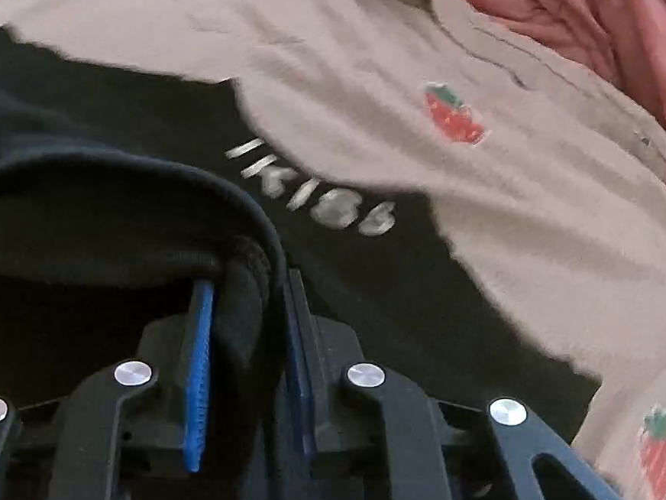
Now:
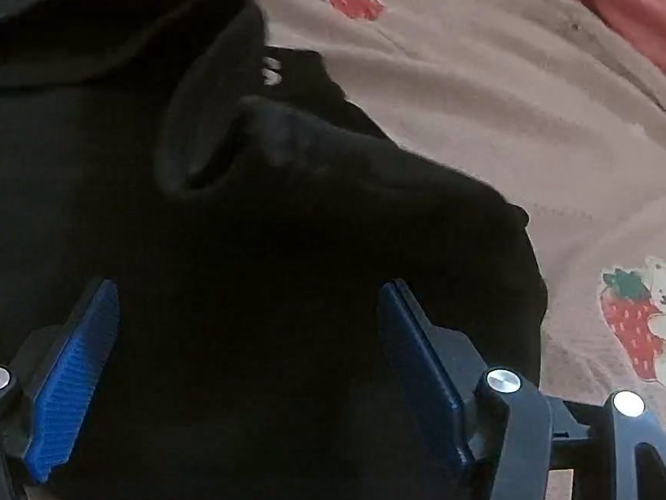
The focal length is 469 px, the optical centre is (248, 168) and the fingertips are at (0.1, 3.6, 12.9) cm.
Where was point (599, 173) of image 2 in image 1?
[655, 310]
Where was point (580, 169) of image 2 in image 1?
[640, 308]
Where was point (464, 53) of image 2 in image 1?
[553, 183]
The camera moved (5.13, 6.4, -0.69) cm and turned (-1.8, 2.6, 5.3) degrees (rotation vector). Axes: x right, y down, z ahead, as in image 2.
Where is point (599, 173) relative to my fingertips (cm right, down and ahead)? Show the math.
Match in image 1: (655, 310)
Lens distortion: too large to triangulate
Estimated depth ≈ 24.8 cm
Right of the camera ≈ 23.4 cm
Down from the camera ≈ 0.3 cm
From the fingertips = (right, down, depth) − fingertips = (23.4, 0.3, 24.8) − (0.1, 3.6, 12.9) = (23.3, -3.3, 11.9) cm
Between the fingers? no
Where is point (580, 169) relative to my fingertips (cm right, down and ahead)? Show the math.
Match in image 1: (640, 308)
Lens distortion: too large to triangulate
Estimated depth ≈ 24.8 cm
Right of the camera ≈ 21.5 cm
Down from the camera ≈ 0.1 cm
From the fingertips = (right, down, depth) − fingertips = (21.5, 0.1, 24.8) − (0.1, 3.6, 12.9) = (21.4, -3.5, 11.9) cm
Between the fingers? no
